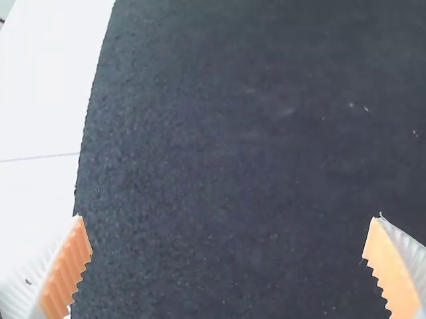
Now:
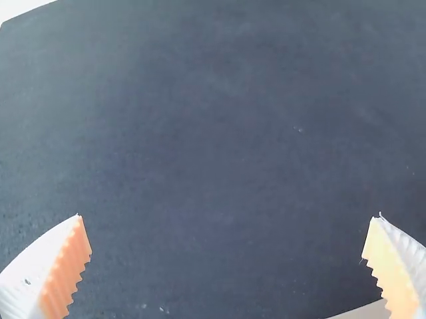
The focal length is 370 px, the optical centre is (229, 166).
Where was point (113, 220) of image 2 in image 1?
[318, 37]
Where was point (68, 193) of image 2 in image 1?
[270, 14]
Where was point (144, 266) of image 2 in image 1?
[348, 73]
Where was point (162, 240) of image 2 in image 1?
[362, 58]
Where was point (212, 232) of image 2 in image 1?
[400, 62]
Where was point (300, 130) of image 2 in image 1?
out of view
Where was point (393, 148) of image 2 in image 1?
out of view
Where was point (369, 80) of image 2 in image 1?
out of view
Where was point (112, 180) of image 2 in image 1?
[313, 11]
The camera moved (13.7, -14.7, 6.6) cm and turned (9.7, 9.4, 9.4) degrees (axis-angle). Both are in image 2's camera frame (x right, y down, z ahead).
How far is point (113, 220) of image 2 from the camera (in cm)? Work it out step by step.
Same point in image 1: (318, 37)
Lens distortion: too large to triangulate
Depth by eye ≈ 36.1 cm
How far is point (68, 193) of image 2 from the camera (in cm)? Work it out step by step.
Same point in image 1: (270, 14)
Lens distortion: too large to triangulate
Depth by eye ≈ 37.9 cm
